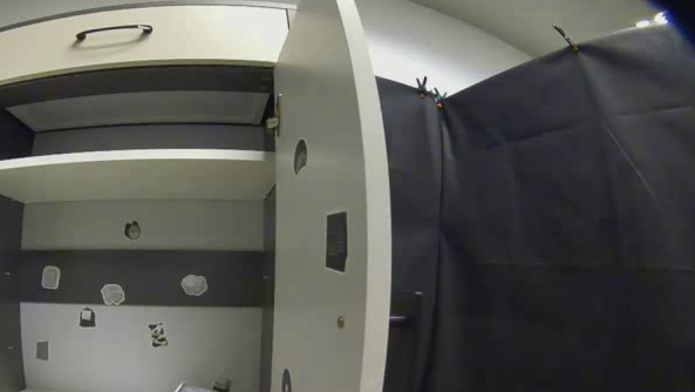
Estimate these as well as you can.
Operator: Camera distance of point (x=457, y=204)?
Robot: approx. 1.243 meters
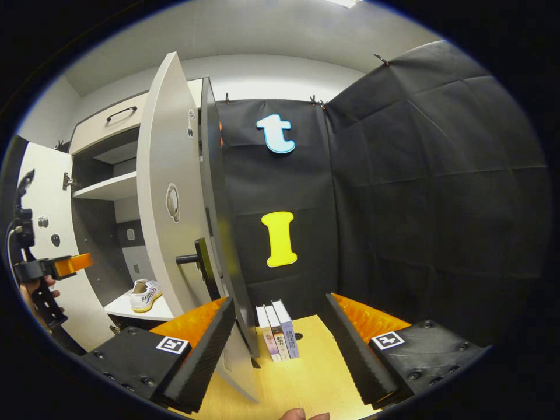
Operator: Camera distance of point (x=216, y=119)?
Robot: approx. 0.565 meters
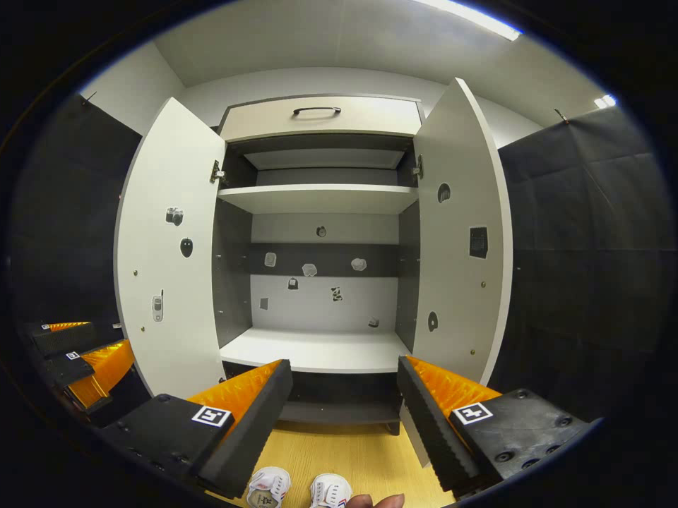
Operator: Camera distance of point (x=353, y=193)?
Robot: approx. 0.511 meters
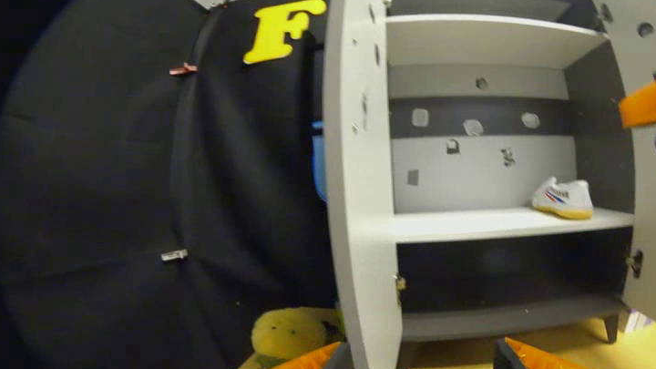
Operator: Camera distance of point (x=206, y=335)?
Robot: approx. 0.890 meters
